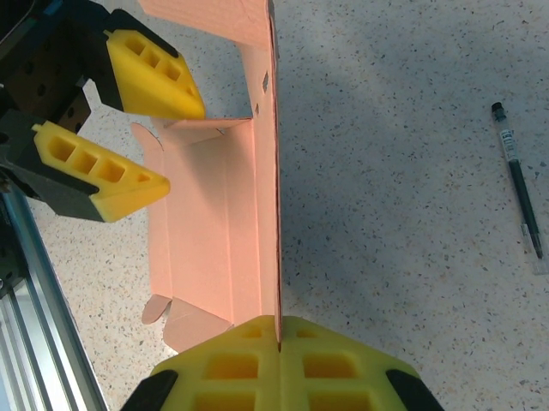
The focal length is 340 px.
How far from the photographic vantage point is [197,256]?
27.3cm

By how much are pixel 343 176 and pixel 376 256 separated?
0.259 ft

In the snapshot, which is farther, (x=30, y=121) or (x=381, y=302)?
(x=381, y=302)

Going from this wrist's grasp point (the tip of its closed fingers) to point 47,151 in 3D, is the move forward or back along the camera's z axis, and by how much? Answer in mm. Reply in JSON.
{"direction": "forward", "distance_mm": 55}

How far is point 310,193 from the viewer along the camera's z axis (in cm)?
32.0

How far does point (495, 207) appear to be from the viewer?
0.27m

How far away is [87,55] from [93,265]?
0.863 feet

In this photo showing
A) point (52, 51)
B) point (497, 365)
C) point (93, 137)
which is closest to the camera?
point (52, 51)

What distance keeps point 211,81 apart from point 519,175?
0.32 metres

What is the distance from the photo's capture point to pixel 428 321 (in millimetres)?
264

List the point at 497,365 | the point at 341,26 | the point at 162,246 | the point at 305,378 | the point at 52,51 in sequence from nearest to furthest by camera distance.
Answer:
the point at 305,378
the point at 52,51
the point at 497,365
the point at 162,246
the point at 341,26

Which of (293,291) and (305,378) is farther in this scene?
(293,291)

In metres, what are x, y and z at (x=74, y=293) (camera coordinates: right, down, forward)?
(-0.230, 0.096, 0.379)

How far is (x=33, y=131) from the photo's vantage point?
148 mm

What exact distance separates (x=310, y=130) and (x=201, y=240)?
15.6cm

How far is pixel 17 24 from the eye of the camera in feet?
0.54

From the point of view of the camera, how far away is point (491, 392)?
24.1 cm

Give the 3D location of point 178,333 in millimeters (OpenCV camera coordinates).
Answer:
(-81, 105, 280)

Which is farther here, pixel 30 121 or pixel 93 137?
pixel 93 137

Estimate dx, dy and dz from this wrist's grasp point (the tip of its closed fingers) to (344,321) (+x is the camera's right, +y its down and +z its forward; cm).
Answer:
(5.7, 6.1, 19.1)

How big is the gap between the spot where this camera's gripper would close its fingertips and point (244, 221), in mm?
134

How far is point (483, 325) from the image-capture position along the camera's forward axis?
0.25 metres

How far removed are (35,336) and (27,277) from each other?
0.242 feet

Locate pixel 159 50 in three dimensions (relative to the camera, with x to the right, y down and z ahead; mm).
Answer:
(-68, -92, 194)

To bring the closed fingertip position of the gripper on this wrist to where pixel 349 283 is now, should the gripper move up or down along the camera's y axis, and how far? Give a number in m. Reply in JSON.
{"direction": "down", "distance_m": 0.030}

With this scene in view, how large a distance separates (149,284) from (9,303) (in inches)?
8.04

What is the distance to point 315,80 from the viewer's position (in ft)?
1.14
